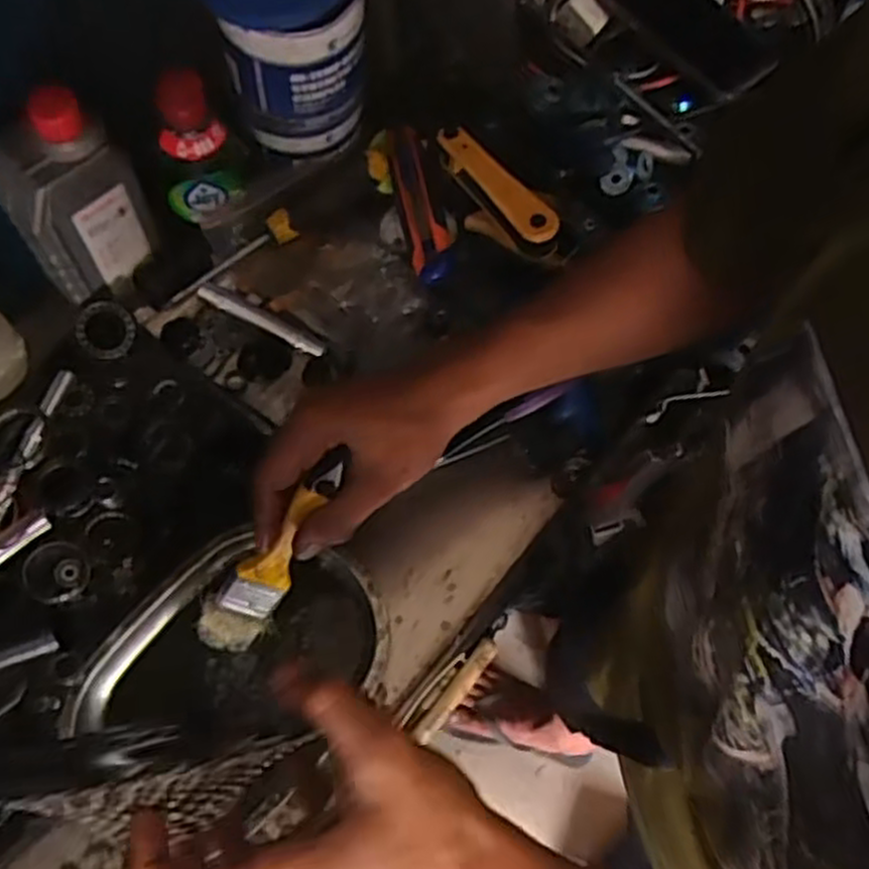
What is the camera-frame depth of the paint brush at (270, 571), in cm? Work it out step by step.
Opposite edges: (348, 454), (198, 638)
Physical size across the line of sight ≈ 14.8 cm
Size in the image = √((348 − 198)² + (638 − 454)²) = 237 px
Focal length ≈ 800 px
Distance from the camera = focal length × physical size / size in the image = 800 × 14.8 / 237 = 50.0 cm
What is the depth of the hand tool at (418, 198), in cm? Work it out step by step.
Opposite edges: (399, 127), (436, 281)
Physical size across the line of sight ≈ 12.9 cm
Size in the image = √((436 − 399)² + (281 − 127)²) = 158 px
Distance from the camera = focal length × physical size / size in the image = 800 × 12.9 / 158 = 65.3 cm
